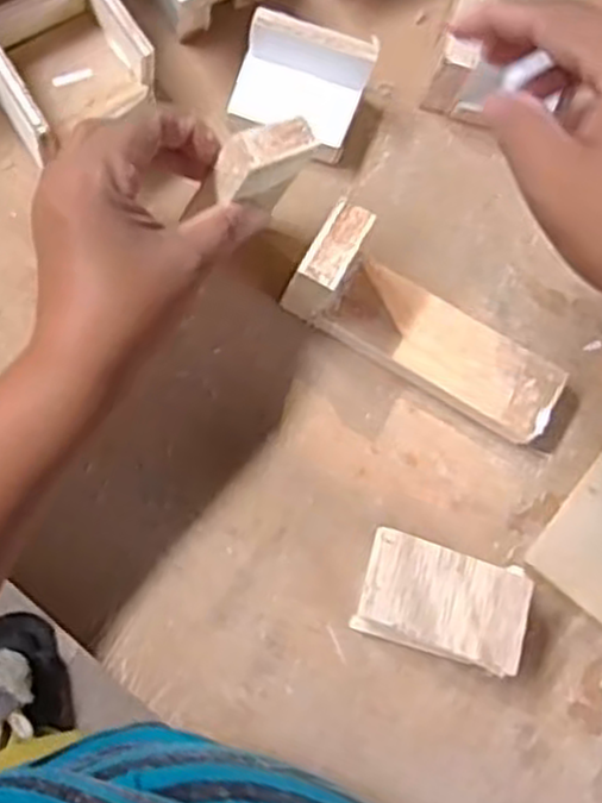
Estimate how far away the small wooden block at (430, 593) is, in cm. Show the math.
Edge pixels: (363, 578), (527, 629)
Physical size ≈ 7.9 cm
Size in the image = √((527 - 363)² + (629 - 578)²) = 172 px
Focal length ≈ 920 px
Depth = focal length · physical size / size in the image = 920 · 7.9 / 172 = 42.3 cm
